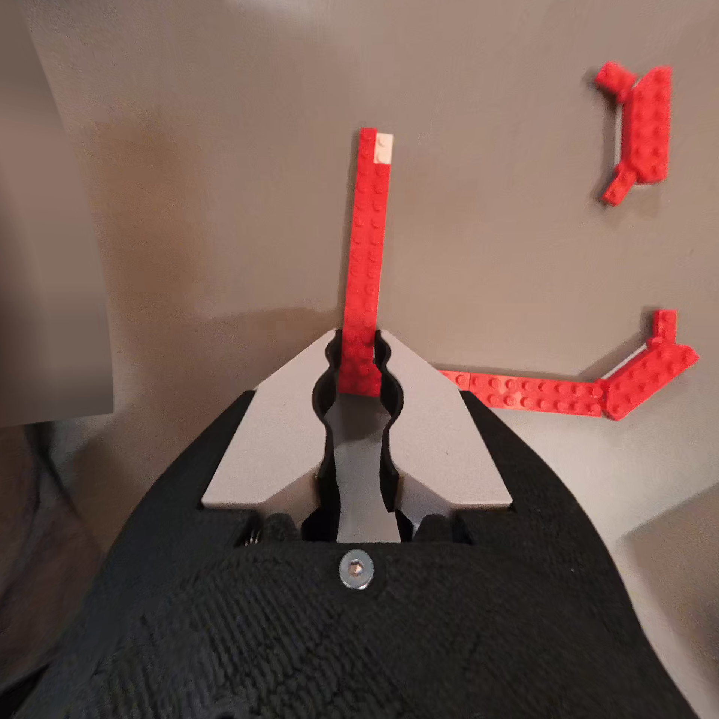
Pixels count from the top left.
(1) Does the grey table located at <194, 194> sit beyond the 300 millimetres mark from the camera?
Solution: no
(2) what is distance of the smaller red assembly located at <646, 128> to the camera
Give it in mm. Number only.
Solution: 136
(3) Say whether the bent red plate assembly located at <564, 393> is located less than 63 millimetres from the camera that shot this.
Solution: no
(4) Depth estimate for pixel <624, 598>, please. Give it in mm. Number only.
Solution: 50
